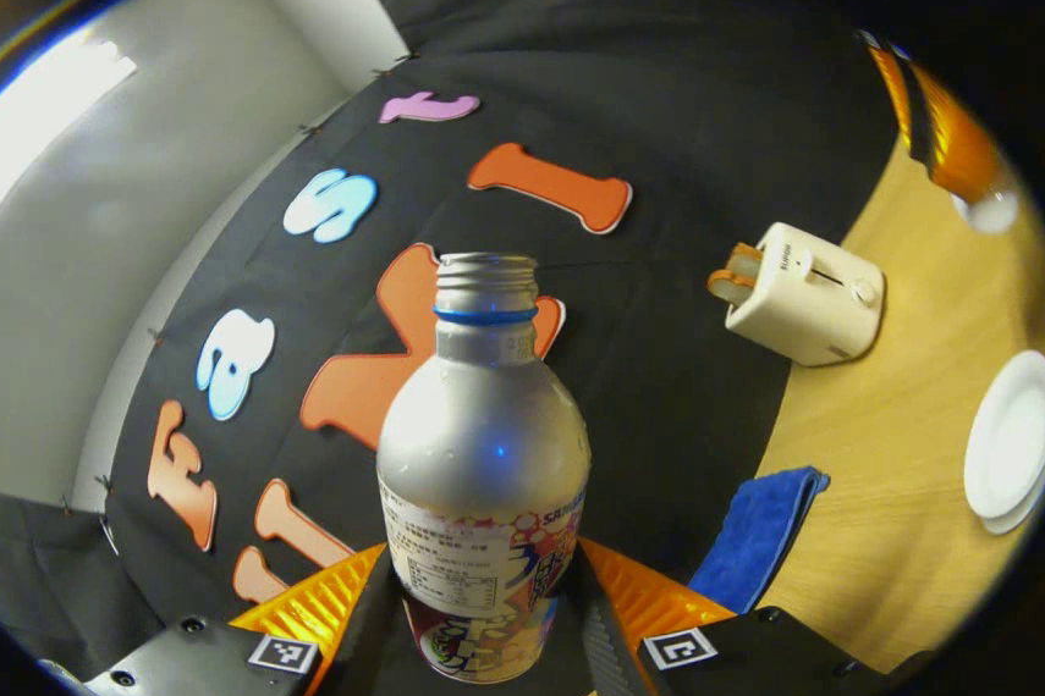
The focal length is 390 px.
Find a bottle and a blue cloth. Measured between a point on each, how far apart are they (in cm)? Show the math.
Bottle: at (482, 454), depth ≈ 8.6 cm
Blue cloth: at (769, 506), depth ≈ 36.9 cm
Difference across the image ≈ 40.8 cm
Depth difference = 36.9 - 8.6 = 28.3 cm
Total distance = sqrt(difference across the image^2 + depth difference^2) = sqrt(40.8^2 + 28.3^2) = 49.7 cm
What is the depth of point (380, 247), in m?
0.714
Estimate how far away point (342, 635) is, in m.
0.076
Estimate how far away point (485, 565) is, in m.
0.093
